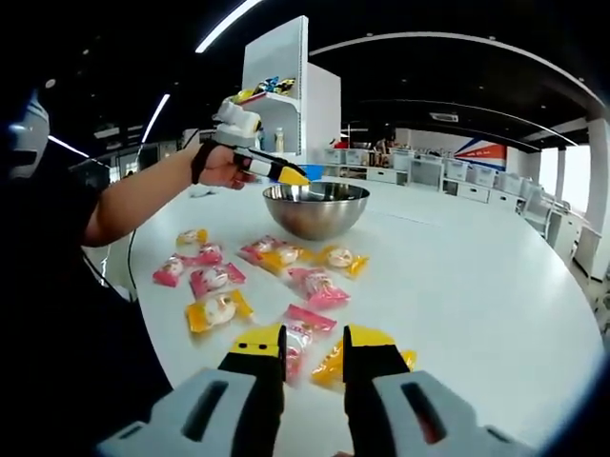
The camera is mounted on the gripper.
[INFO] nearer to lens (the point at (475, 250) / the point at (301, 105)): The point at (475, 250)
[INFO] camera range to the point at (243, 305): 7.7 inches
[INFO] camera depth of the point at (315, 197): 17.5 inches
[INFO] the point at (315, 197)–the point at (475, 250) distance: 14.7 inches
[INFO] Euclidean distance the point at (347, 188) to the point at (214, 179): 10.7 inches
[INFO] depth reading for the point at (214, 179): 12.8 inches
